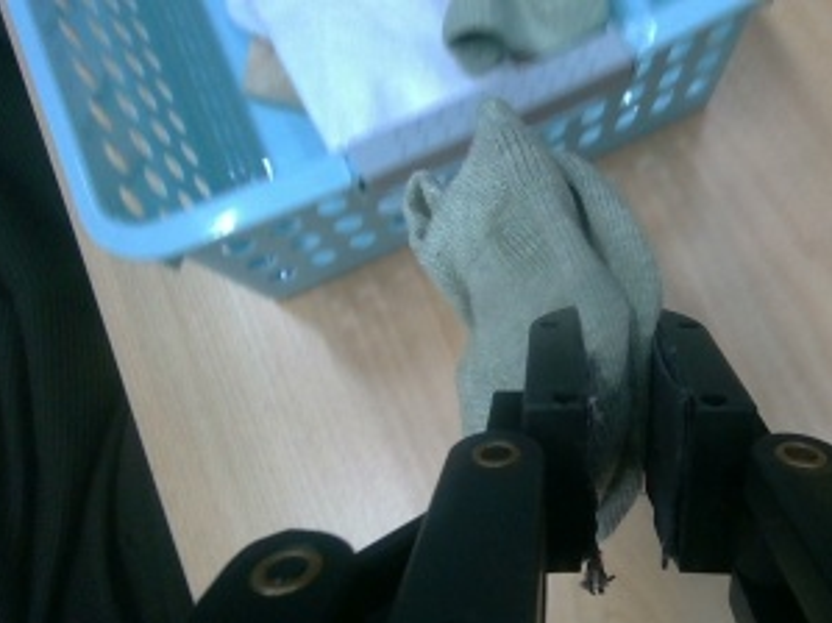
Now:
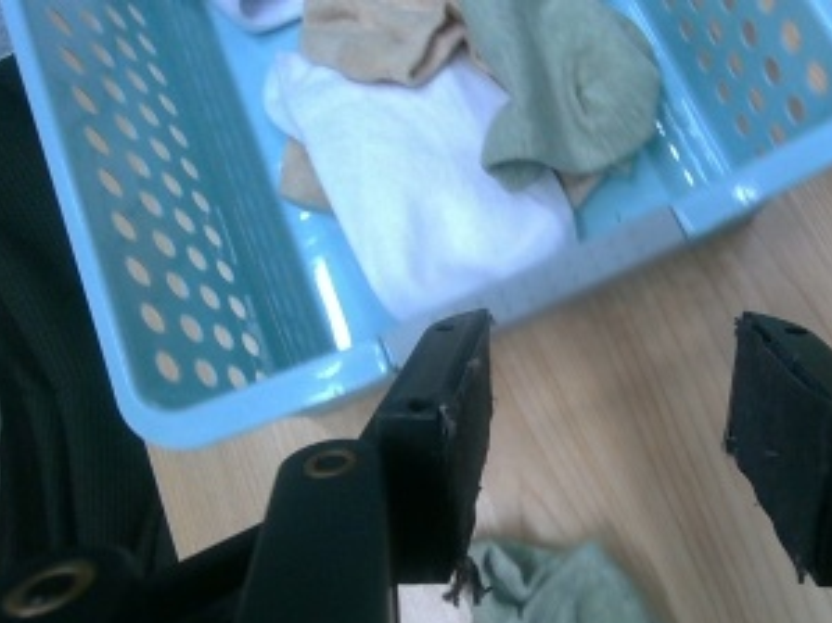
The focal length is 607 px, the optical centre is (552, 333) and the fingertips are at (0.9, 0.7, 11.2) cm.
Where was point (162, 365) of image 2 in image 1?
[126, 199]
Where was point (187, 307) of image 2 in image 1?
[152, 167]
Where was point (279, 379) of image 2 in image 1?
[237, 193]
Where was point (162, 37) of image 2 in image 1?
out of view
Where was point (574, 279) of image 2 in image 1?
[530, 92]
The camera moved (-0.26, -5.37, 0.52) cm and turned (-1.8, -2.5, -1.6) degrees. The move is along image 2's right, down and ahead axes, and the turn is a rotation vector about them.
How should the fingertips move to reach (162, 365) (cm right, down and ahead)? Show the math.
In image 1: (126, 199)
Lens distortion: small
Without the rotation = (126, 199) rotated by (1.8, 2.5, 1.6) degrees = (165, 172)
Shift in y = 172 - 365 = -193 px
Pixels from centre = 172 - 333 = -161 px
Depth = (focal length · move down - pixels from centre · move ahead) / shift = (607 · (-5.37) - (-161) · 0.52) / (-193) = (-3259.59 - (-83.72)) / (-193) = -3175.87 / (-193) = 16.5 cm
Right of the camera = (x - centre x) · depth / focal length = (162 - 552) · 16.5 / 607 = -10.6 cm
Down from the camera = (y - centre y) · depth / focal length = (365 - 333) · 16.5 / 607 = 0.9 cm
From the fingertips = (right, down, depth) - fingertips = (-10.6, 0.9, 16.5) - (0.9, 0.7, 11.2) = (-11.5, 0.2, 5.3) cm
Between the fingers? no
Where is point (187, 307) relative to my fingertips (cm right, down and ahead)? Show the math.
In image 1: (152, 167)
Lens distortion: small
Without the rotation = (152, 167) rotated by (1.8, 2.5, 1.6) degrees = (190, 141)
Shift in y = 141 - 307 = -166 px
Pixels from centre = 141 - 333 = -192 px
Depth = (focal length · move down - pixels from centre · move ahead) / shift = (607 · (-5.37) - (-192) · 0.52) / (-166) = (-3259.59 - (-99.84)) / (-166) = -3159.75 / (-166) = 19.0 cm
Right of the camera = (x - centre x) · depth / focal length = (187 - 552) · 19.0 / 607 = -11.4 cm
Down from the camera = (y - centre y) · depth / focal length = (307 - 333) · 19.0 / 607 = -0.8 cm
From the fingertips = (right, down, depth) - fingertips = (-11.4, -0.8, 19.0) - (0.9, 0.7, 11.2) = (-12.3, -1.5, 7.8) cm
Between the fingers? no
